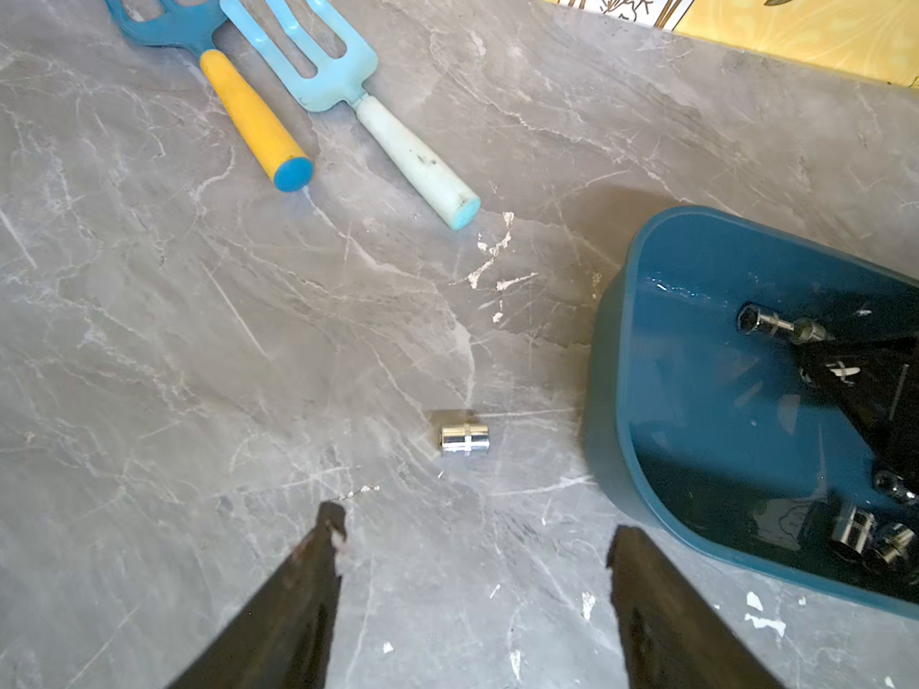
Could you tell me how far to the left or right the loose socket at <464, 441> is from the fingers?
Compared with the fingertips, the loose socket at <464, 441> sits off to the side by 0.2 cm left.

Estimate how much forward motion is left before the fingertips draw level with the loose socket at <464, 441>.
In the gripper's forward direction, the gap from the tips to the loose socket at <464, 441> measures 10.6 cm.

